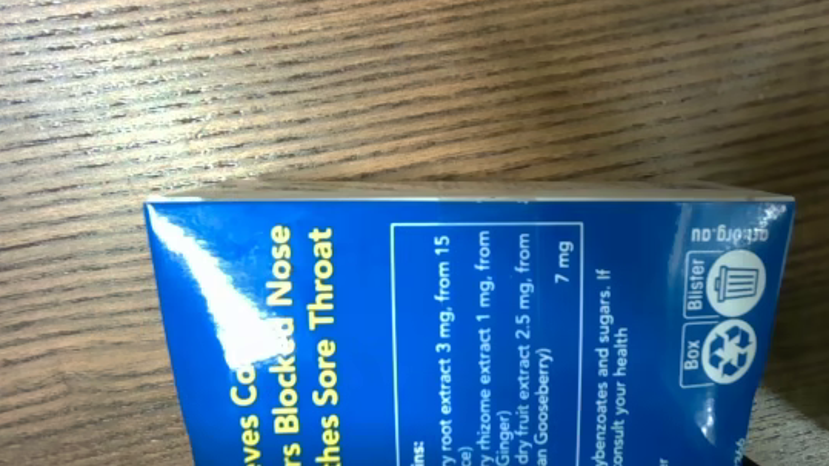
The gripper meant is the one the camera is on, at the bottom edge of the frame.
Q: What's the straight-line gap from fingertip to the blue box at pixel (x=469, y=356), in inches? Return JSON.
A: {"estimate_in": 1.6}
